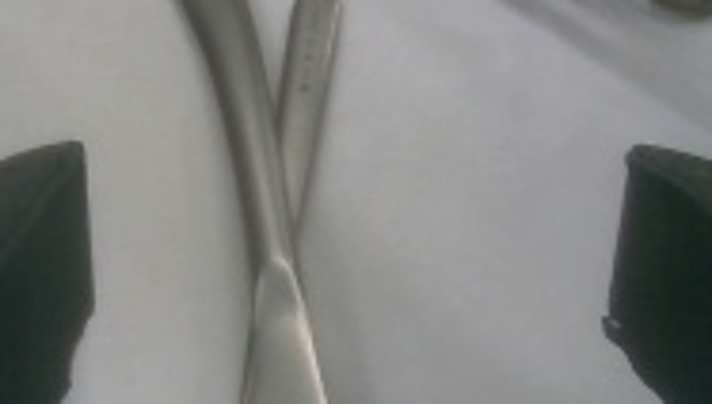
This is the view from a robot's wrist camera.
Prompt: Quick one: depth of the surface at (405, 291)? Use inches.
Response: 7.4 in

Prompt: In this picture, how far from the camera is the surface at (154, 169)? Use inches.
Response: 8.0 in

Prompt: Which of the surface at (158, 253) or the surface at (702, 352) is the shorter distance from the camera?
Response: the surface at (702, 352)

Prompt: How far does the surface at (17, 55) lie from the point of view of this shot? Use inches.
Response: 8.7 in

